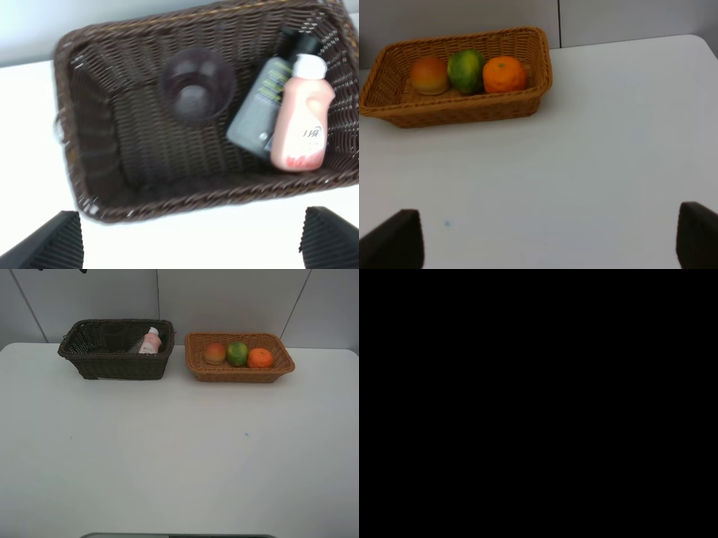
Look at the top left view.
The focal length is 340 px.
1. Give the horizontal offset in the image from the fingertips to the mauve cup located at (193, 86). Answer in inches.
0.4 inches to the right
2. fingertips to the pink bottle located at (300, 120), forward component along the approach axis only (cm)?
19.7 centimetres
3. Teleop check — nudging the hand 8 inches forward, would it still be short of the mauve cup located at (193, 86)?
yep
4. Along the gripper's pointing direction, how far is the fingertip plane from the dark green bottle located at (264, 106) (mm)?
225 millimetres
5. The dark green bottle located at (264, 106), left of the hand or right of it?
right
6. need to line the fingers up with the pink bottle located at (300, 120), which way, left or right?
right
